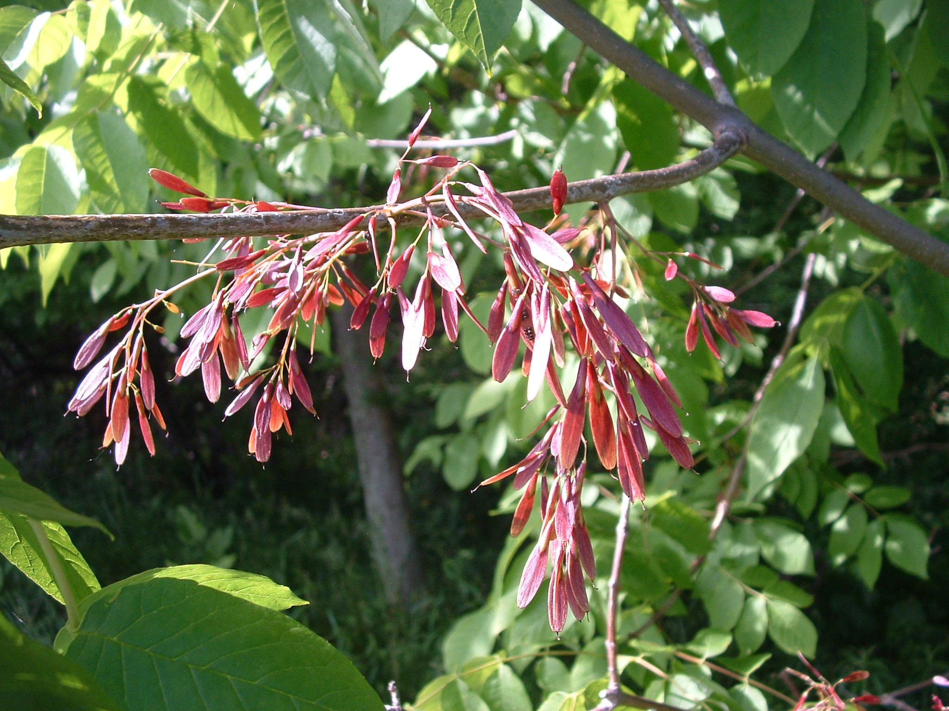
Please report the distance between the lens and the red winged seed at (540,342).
about 0.274 meters
